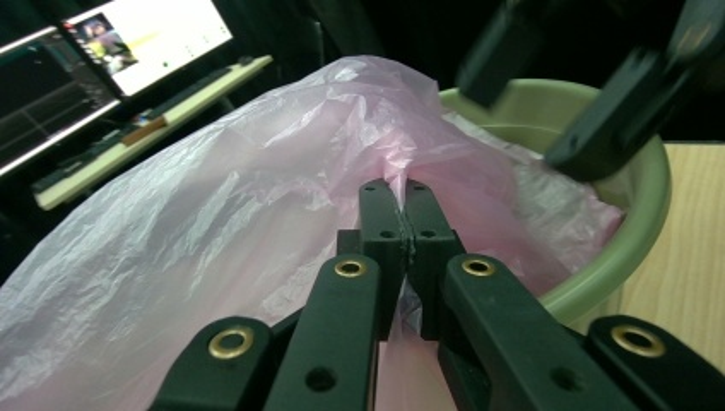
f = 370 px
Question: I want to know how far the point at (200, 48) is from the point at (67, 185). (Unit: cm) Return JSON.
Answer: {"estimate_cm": 87.9}

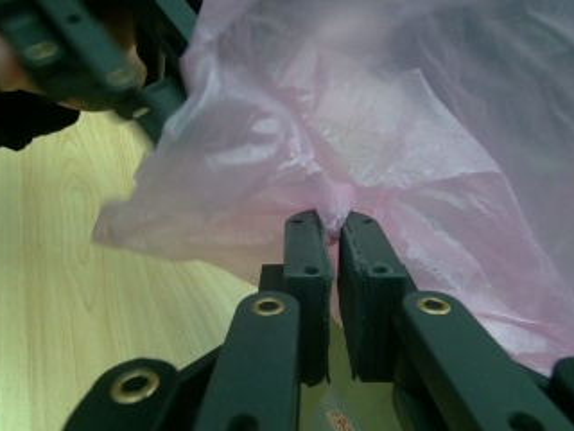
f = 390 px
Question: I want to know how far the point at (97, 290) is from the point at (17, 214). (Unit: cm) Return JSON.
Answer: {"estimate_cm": 11.4}

